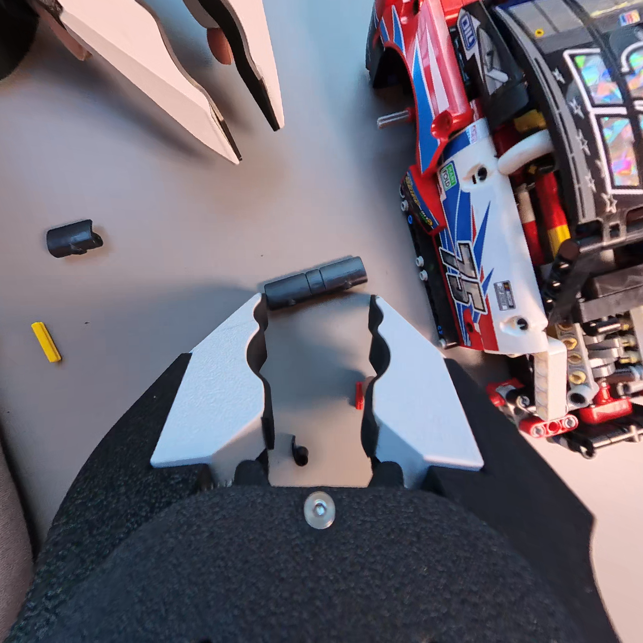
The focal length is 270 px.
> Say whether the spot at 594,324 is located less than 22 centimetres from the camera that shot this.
yes
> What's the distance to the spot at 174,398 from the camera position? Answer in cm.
The camera is 7.6 centimetres from the spot at 174,398.
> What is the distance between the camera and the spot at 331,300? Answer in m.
I'd say 0.155 metres.
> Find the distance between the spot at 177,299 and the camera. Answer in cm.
It's about 15.3 centimetres away.
